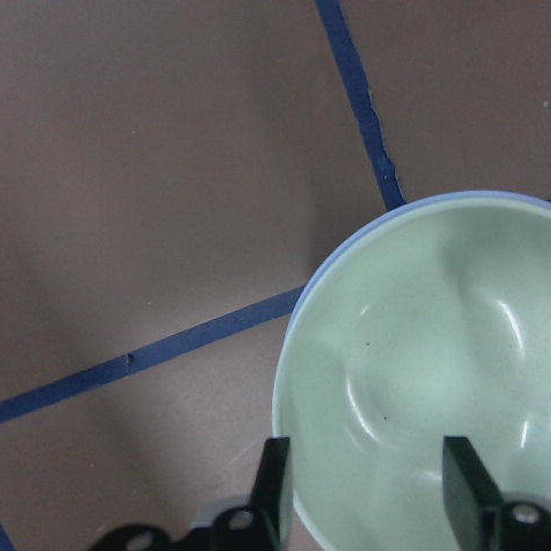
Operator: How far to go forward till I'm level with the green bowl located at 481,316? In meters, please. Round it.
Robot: It's 0.08 meters.
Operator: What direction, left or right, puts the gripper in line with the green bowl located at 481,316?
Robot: Should be right.
